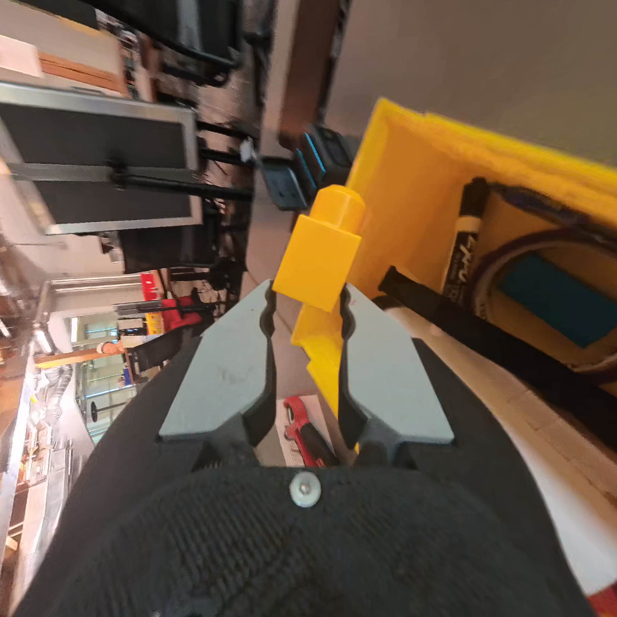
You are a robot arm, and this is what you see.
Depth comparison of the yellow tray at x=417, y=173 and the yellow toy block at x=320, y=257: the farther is the yellow tray.
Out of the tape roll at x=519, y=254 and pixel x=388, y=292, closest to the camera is the tape roll at x=519, y=254.
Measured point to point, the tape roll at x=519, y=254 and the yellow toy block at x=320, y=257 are 5.7 inches apart.
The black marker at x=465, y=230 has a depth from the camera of 7.7 inches.
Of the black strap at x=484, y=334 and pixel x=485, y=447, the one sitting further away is the black strap at x=484, y=334.
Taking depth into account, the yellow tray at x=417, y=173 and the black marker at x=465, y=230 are 2.2 inches apart.
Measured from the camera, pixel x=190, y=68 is 53.1 inches away.
